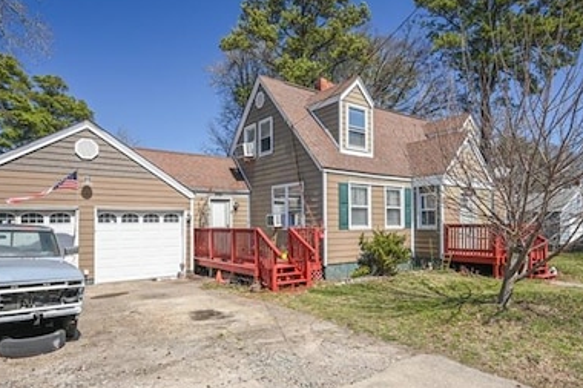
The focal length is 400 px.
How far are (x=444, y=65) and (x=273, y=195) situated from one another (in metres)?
13.3

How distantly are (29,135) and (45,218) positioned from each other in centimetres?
1967

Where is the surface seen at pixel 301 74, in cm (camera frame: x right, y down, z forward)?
(63, -606, 2088)

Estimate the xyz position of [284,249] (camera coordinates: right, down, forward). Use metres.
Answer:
(-0.15, 1.72, 12.32)

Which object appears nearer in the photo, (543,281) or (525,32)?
(525,32)

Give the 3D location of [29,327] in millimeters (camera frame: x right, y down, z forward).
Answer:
(-3915, 2035, 6307)

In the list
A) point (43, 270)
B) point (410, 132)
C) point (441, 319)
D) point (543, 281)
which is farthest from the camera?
point (410, 132)

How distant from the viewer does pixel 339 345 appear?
5458mm

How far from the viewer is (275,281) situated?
973 centimetres

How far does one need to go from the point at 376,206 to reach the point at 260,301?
601 cm

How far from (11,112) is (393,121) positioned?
2308cm

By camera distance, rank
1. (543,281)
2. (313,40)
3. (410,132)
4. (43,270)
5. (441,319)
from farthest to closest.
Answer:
(313,40) > (410,132) > (543,281) > (441,319) > (43,270)

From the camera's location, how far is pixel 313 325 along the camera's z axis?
257 inches

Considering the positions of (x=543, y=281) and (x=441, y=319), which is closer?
(x=441, y=319)

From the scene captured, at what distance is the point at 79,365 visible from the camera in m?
4.98

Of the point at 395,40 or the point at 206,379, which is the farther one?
the point at 395,40

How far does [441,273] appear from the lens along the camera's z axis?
39.3 ft

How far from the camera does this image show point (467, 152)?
714 centimetres

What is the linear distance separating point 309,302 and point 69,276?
448 centimetres

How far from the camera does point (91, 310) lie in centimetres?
818

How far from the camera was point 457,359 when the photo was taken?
476 centimetres

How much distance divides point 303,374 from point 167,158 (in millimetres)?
12371

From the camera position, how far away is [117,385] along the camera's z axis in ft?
14.2
